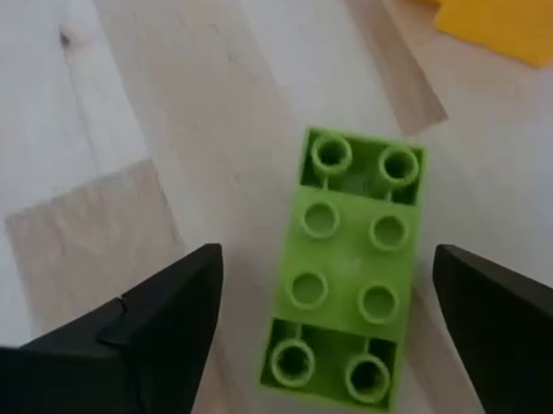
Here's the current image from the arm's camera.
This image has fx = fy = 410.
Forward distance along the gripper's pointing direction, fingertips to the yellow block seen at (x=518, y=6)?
3 cm
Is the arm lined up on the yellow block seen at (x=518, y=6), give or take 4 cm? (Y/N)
N
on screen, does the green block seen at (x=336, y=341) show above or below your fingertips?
below
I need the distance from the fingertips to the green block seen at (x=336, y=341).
2 cm
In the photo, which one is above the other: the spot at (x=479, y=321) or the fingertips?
the fingertips
